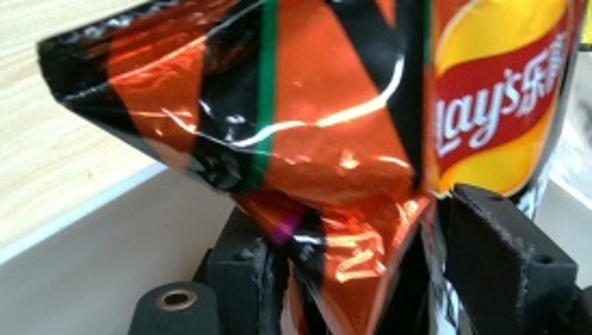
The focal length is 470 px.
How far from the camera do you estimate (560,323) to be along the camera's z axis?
6.8 cm

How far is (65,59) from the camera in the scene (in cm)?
7.3

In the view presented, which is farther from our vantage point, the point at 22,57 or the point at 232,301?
the point at 22,57

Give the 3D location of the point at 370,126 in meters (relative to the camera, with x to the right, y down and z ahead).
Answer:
(0.013, -0.007, 0.081)

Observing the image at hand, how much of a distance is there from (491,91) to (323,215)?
0.043 m

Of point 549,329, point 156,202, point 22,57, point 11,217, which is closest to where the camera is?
point 549,329

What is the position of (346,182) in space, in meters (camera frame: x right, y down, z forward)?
(0.009, 0.003, 0.080)

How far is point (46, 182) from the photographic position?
26.1 centimetres

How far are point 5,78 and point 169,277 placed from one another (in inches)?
6.91

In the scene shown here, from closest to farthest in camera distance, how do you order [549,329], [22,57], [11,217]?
[549,329] < [11,217] < [22,57]

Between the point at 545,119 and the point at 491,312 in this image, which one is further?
the point at 545,119

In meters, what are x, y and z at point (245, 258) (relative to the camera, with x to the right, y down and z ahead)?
(-0.008, 0.015, 0.076)

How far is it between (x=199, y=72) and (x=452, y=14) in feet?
0.153

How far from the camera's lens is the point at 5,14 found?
33.7 cm

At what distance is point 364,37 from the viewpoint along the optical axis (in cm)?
8.0

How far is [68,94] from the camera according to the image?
0.236 feet

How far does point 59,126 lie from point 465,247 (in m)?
0.265

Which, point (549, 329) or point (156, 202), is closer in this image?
point (549, 329)

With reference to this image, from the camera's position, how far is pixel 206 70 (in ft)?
0.247

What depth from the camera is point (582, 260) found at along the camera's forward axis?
0.224 meters

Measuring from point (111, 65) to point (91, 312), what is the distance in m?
0.151

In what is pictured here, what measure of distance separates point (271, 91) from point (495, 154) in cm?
5.4

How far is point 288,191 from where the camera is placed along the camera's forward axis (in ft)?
0.263
